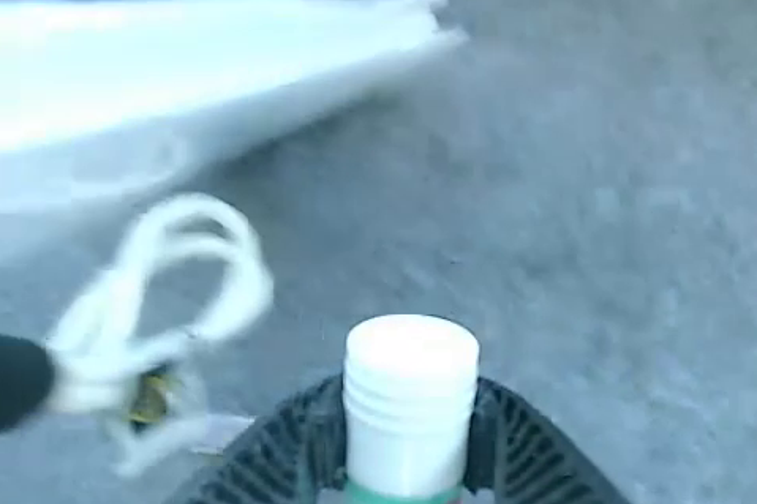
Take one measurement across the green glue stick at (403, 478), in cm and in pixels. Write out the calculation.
Real span ≈ 1.9 cm
Endpoints: (348, 476), (460, 482)
Span in the image = √((460 − 348)² + (482 − 476)²) = 112 px
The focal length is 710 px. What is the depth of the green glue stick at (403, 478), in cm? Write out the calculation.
Distance from the camera = focal length × real span ÷ span in the image = 710 × 1.9 ÷ 112 = 12.0 cm
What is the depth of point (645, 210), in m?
0.254
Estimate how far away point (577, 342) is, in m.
0.257
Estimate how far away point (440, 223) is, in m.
0.273
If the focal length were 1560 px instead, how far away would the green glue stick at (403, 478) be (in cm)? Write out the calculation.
Distance from the camera = focal length × real span ÷ span in the image = 1560 × 1.9 ÷ 112 = 26.5 cm
